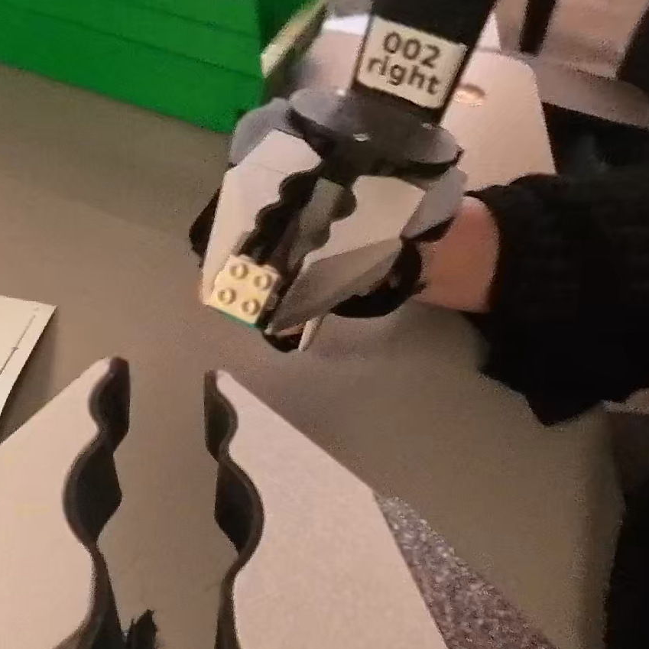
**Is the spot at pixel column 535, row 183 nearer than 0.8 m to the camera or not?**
yes

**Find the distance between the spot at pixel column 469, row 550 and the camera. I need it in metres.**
approx. 0.311 m

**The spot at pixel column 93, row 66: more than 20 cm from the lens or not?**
yes

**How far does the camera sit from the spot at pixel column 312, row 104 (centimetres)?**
approx. 29.0 cm

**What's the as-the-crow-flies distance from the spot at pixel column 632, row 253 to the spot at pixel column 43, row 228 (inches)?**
approx. 13.3 in

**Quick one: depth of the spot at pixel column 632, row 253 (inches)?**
approx. 15.1 in

